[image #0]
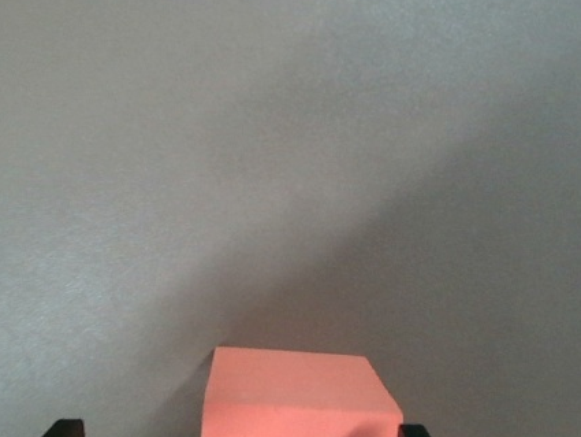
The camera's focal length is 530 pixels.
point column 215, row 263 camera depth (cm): 21.3
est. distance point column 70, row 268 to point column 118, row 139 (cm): 5.5
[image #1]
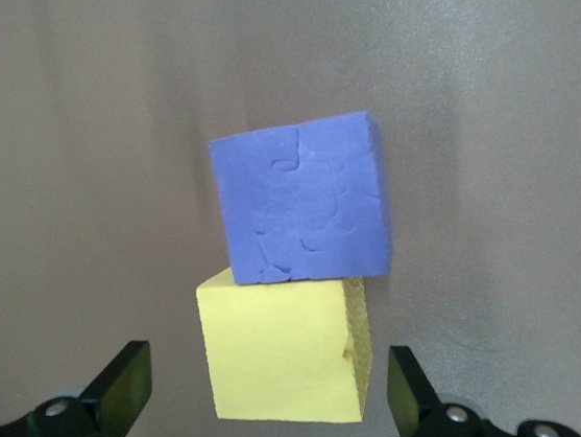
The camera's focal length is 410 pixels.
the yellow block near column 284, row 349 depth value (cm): 16.3
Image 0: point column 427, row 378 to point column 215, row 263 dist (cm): 10.1
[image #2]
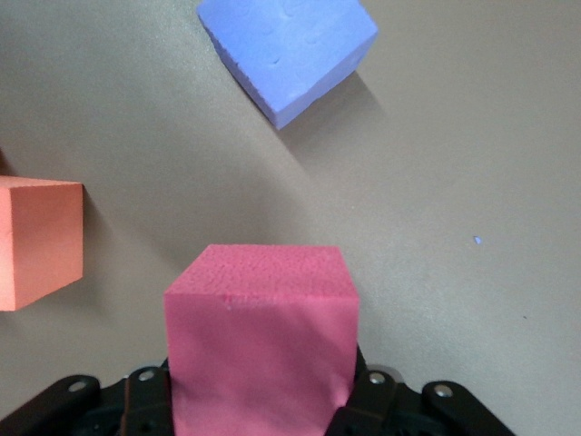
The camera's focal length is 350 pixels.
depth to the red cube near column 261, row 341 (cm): 11.0
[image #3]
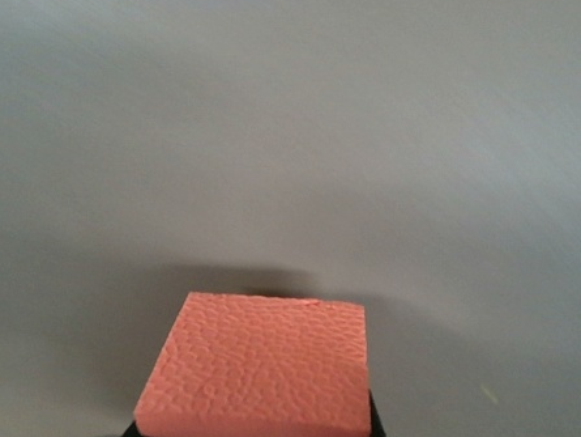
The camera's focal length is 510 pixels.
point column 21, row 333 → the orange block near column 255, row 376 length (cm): 12.6
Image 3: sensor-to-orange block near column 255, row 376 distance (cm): 13.2
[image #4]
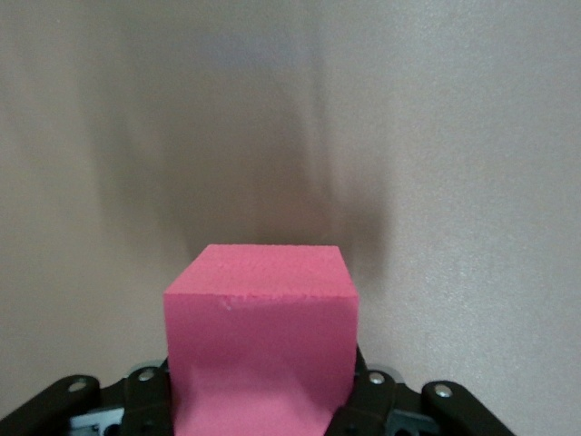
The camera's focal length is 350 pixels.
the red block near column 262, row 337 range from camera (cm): 10.8
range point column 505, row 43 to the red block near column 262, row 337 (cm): 14.6
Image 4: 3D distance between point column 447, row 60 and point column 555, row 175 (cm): 6.7
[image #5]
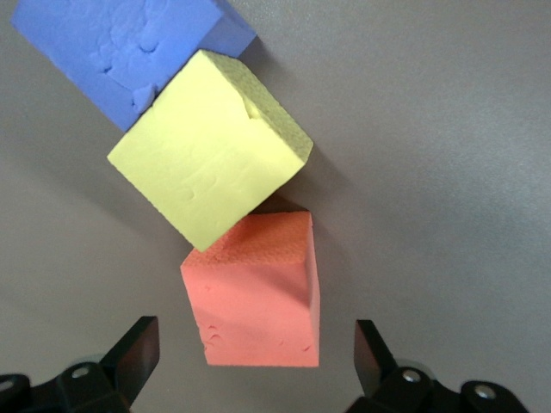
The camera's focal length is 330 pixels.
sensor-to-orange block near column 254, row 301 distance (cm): 15.5
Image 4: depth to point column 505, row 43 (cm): 13.9
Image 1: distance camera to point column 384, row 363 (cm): 21.5
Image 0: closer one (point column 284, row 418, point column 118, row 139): point column 284, row 418
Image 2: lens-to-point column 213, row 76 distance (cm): 21.4
